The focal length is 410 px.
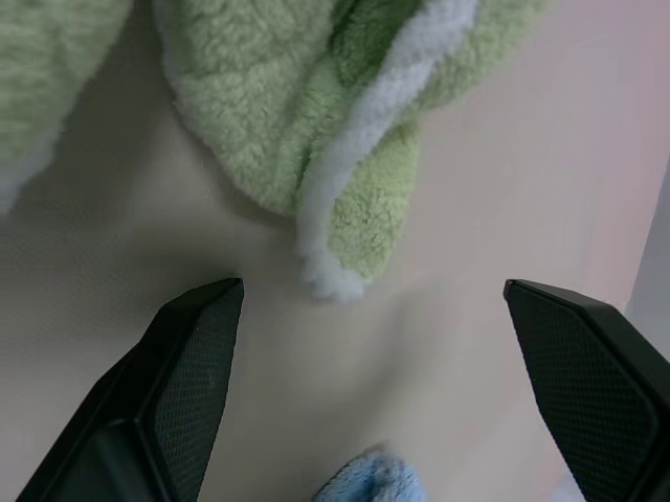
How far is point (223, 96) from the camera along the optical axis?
64 mm

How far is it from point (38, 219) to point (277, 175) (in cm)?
4.2

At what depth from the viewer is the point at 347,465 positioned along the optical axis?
0.15m

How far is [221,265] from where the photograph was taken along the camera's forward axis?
92 millimetres

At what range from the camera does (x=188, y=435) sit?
0.220 feet

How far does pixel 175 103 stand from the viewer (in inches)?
2.78

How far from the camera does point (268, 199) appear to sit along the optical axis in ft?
0.27

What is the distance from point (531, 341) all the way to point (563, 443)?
2.1 centimetres

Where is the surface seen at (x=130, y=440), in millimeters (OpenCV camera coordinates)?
(-27, 26, 55)

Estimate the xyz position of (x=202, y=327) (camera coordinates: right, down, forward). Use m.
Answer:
(-0.022, 0.014, 0.072)

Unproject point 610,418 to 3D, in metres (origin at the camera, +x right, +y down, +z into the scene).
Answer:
(0.044, 0.026, 0.064)

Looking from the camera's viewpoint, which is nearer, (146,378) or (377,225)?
(146,378)

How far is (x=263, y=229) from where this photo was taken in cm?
9.4

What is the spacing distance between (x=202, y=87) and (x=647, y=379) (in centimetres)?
7.8

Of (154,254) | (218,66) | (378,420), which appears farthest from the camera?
(378,420)

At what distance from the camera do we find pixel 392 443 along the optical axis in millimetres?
163

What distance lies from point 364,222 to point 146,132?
0.05 m

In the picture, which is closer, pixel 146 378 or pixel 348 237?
pixel 146 378

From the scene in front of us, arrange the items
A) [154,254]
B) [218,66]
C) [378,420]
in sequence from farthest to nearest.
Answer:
[378,420], [154,254], [218,66]

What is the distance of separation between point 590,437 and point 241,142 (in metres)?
0.08

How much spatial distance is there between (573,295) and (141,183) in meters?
0.09

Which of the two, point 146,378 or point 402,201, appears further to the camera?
point 402,201

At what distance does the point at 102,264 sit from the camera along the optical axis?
7.9 cm
